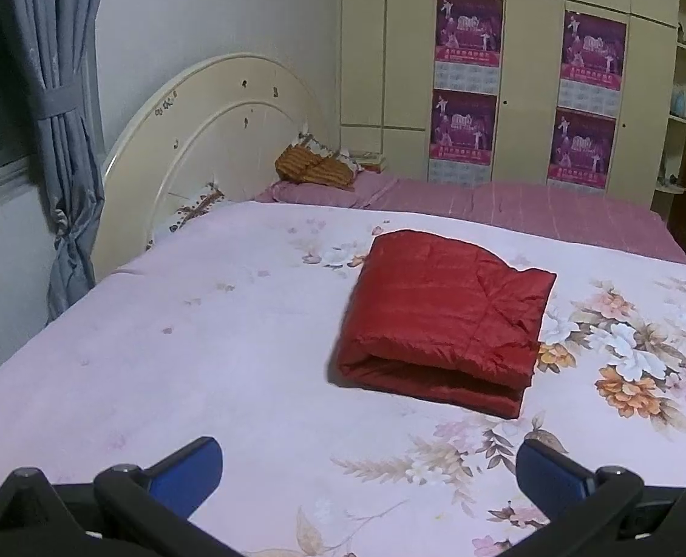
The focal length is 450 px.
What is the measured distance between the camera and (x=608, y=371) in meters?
0.53

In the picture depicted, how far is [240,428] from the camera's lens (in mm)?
460

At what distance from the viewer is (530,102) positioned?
241.5 cm

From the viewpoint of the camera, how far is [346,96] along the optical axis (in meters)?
2.73

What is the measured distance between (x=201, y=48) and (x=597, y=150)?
2.26 metres

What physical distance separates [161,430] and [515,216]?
1.72 meters

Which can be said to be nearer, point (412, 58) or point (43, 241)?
point (43, 241)

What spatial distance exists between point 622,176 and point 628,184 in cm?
6.3

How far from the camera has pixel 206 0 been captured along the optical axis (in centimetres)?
140.3

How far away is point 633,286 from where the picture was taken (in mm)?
770

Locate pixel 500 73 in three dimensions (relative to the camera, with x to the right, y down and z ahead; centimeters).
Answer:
(90.9, -125.4, 239.8)

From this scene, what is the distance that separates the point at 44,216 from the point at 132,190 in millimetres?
280

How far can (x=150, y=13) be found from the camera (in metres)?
1.18

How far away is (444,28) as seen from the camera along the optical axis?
7.791 ft

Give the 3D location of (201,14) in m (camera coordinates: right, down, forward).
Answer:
(-0.528, -0.983, 1.405)

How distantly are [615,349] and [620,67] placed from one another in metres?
2.43

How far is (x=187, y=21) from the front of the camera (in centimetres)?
134.8

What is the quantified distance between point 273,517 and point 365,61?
2.75 metres

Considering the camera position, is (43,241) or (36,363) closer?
(36,363)

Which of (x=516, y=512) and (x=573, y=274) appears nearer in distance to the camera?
(x=516, y=512)

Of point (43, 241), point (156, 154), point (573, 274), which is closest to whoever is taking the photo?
point (573, 274)

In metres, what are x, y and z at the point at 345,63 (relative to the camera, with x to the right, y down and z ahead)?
(-0.006, -1.370, 2.643)

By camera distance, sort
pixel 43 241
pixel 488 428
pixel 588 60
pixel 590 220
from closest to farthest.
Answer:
1. pixel 488 428
2. pixel 43 241
3. pixel 590 220
4. pixel 588 60
